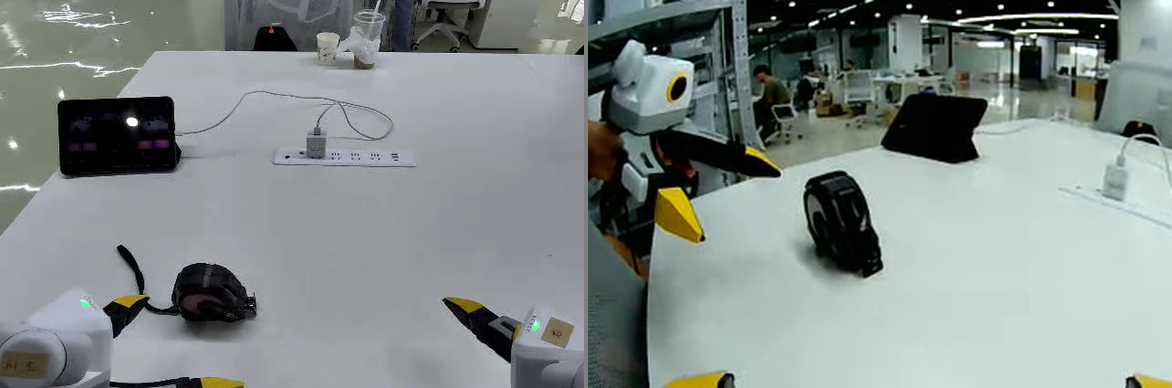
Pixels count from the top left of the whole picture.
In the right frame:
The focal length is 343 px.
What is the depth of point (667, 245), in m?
0.376
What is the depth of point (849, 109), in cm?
505.5
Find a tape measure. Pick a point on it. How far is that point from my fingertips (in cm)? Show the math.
Where the fingertips would meet: pixel (940, 368), depth ≈ 12.5 cm
Tape measure: pixel (840, 220), depth ≈ 30.9 cm
Forward = object depth − fingertip depth = 30.9 − 12.5 = 18.4 cm
Right of the fingertips ≈ -8.6 cm
Down from the fingertips ≈ -5.3 cm
Total distance = √(forward² + right² + down²) = √(18.4² + (-8.6)² + (-5.3)²) = 21.0 cm
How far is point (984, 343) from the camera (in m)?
0.238
